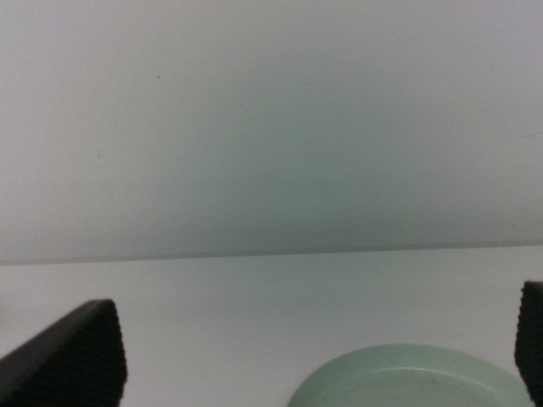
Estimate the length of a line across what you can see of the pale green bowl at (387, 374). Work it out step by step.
True size ≈ 15.7 cm
Opposite edges: (310, 375), (513, 375)
Size in the image = 513 - 310 = 203 px
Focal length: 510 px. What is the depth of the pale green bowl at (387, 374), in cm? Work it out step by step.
Depth = focal length · true size / size in the image = 510 · 15.7 / 203 = 39.4 cm
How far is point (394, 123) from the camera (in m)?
0.629
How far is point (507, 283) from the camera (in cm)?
54.7
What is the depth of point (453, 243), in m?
0.698
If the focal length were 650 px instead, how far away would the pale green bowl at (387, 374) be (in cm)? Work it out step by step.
Depth = focal length · true size / size in the image = 650 · 15.7 / 203 = 50.3 cm
